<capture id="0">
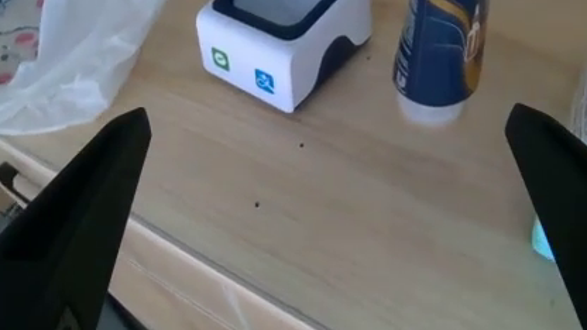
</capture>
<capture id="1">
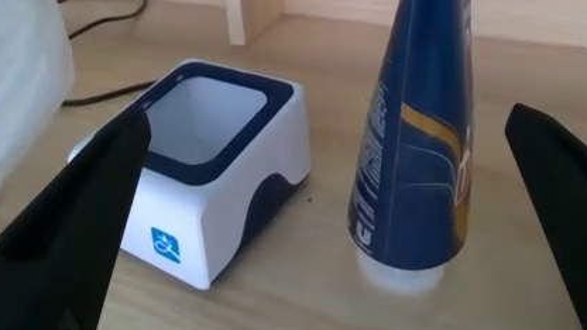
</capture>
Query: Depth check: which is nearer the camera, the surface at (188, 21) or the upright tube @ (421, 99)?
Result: The upright tube @ (421, 99).
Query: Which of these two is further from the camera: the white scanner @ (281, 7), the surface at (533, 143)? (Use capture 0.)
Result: The white scanner @ (281, 7).
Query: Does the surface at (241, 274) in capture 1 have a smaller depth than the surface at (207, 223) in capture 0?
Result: Yep.
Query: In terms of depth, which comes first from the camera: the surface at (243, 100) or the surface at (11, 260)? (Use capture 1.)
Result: The surface at (11, 260).
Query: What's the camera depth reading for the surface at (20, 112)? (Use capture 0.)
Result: 32.9 cm.
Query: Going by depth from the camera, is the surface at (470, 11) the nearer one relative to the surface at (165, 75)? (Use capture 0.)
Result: Yep.
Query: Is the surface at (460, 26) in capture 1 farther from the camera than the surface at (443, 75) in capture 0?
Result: Nope.
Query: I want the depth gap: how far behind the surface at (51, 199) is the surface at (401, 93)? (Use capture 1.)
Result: 6.4 cm.
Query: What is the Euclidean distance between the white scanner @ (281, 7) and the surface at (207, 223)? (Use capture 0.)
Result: 15.7 cm.
